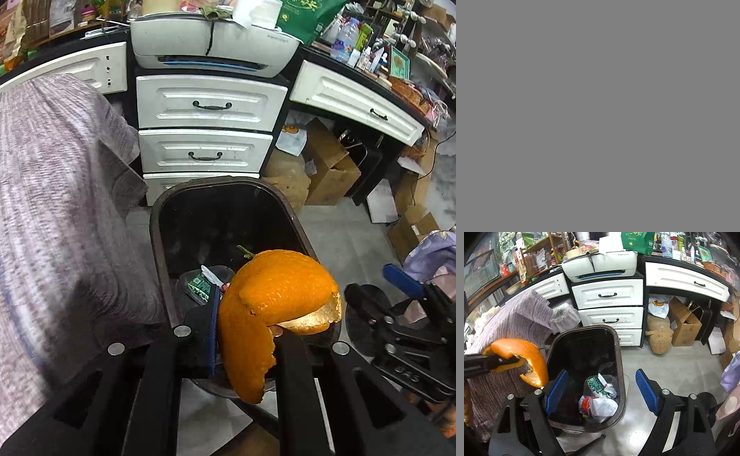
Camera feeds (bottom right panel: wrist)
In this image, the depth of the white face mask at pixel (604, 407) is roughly 341mm.
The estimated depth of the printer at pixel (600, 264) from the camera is 429mm.
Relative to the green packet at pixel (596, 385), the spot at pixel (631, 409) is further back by 124mm.
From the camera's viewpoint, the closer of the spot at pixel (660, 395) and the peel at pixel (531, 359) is the spot at pixel (660, 395).
